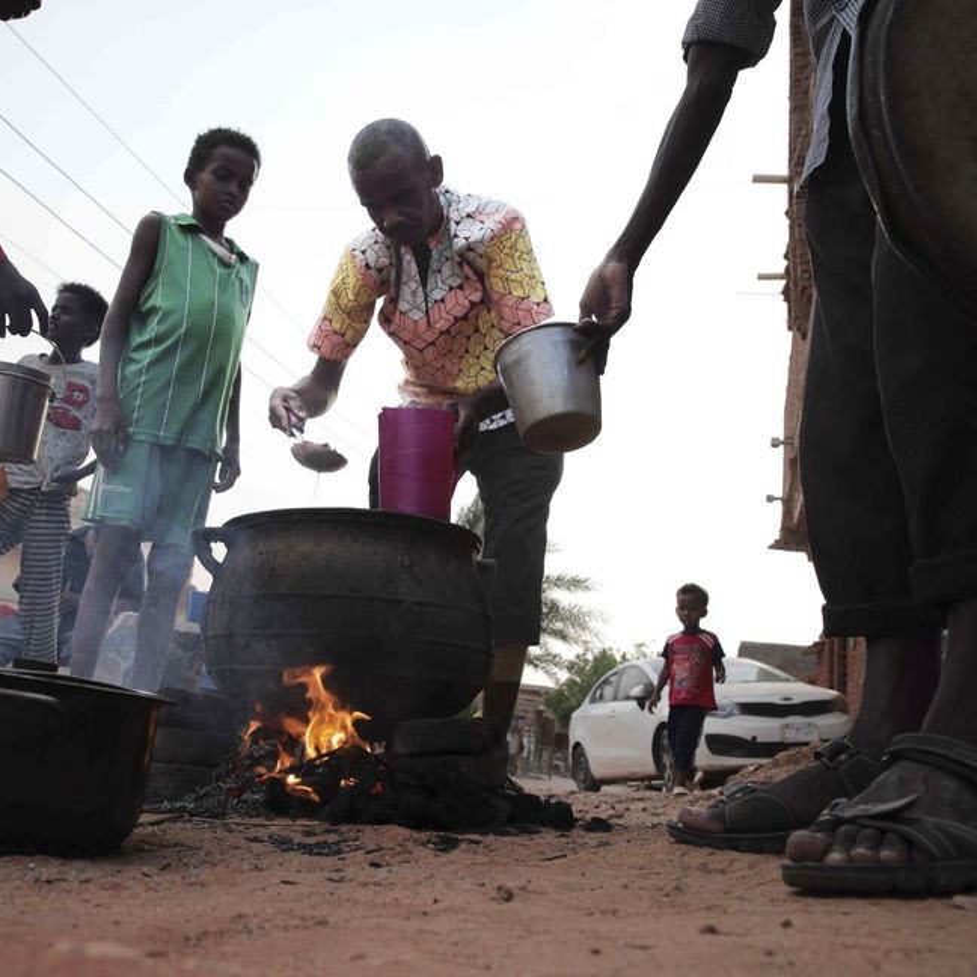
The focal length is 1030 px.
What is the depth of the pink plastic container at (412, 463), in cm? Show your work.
Endpoints: (416, 406), (416, 515)
Physical size ≈ 37.7 cm
Apparent size = 515 - 406 = 109 px
Depth = focal length * physical size / apparent size = 1030 * 37.7 / 109 = 356.2 cm
